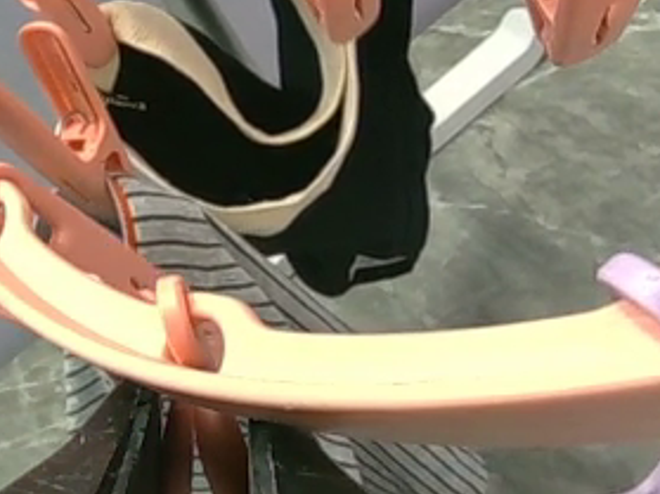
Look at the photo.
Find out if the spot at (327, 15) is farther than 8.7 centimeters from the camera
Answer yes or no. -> yes
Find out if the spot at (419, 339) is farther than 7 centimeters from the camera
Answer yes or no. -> yes
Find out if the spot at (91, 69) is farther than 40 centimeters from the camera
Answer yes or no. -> no
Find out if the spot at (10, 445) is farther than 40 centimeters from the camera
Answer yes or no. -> yes
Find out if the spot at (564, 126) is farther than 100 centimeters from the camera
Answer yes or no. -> no
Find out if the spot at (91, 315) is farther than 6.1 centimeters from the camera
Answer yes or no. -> yes
